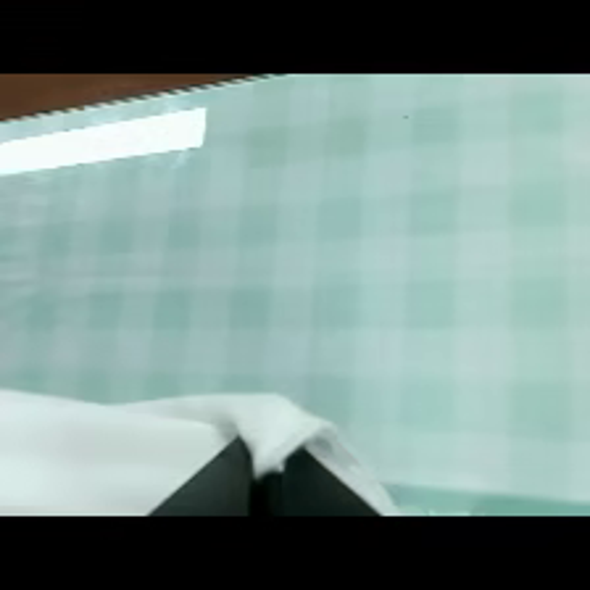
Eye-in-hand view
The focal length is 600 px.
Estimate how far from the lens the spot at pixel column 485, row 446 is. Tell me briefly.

Roughly 15.0 in from the viewpoint.

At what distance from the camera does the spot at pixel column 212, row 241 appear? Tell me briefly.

Somewhere near 19.5 in.

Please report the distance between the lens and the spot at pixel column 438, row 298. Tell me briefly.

The camera is 16.4 in from the spot at pixel column 438, row 298.

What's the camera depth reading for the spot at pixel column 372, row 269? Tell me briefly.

Around 17.3 in.

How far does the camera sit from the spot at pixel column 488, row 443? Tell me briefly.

That's 15.0 in.

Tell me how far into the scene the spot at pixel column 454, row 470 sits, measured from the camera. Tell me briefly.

I'd estimate 15.1 in.

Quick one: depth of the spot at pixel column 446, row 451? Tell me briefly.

Estimated at 15.3 in.

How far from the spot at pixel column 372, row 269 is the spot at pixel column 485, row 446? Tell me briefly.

It comes to 5.7 in.

